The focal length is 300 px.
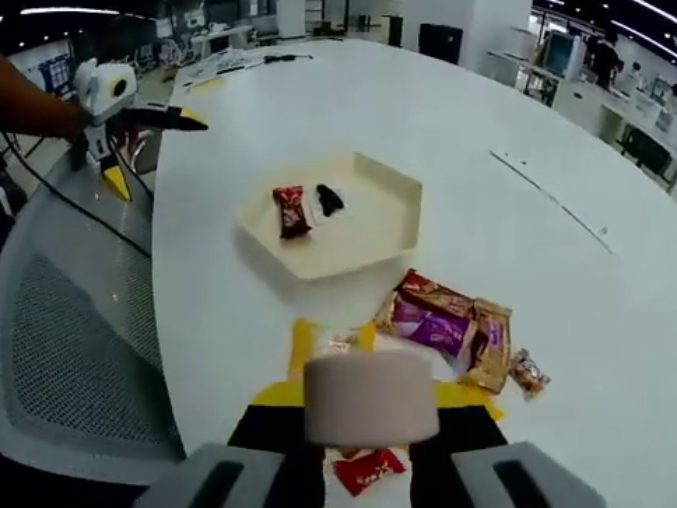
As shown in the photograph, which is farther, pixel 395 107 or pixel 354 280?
pixel 395 107

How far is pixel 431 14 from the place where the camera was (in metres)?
2.254

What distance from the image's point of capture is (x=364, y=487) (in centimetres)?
16.0

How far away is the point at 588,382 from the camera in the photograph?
19.1 cm

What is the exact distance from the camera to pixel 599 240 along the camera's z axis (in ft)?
1.056

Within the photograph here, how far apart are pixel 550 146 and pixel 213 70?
1.240m

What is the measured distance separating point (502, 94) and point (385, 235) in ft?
2.869

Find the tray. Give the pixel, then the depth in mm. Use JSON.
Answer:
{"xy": [396, 227], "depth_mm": 333}

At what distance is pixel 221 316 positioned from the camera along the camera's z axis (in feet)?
0.873

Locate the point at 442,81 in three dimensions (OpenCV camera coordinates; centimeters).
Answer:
(33.6, -58.1, 82.5)

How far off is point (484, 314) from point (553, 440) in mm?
140

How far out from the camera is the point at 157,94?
3673 mm

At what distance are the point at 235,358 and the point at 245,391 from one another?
3.2cm

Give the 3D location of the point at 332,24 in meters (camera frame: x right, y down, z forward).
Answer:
(-0.302, -5.262, 5.301)

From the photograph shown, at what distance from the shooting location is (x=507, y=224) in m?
0.345

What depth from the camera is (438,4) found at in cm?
211.3

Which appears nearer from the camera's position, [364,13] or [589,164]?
[589,164]

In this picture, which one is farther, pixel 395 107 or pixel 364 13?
pixel 364 13
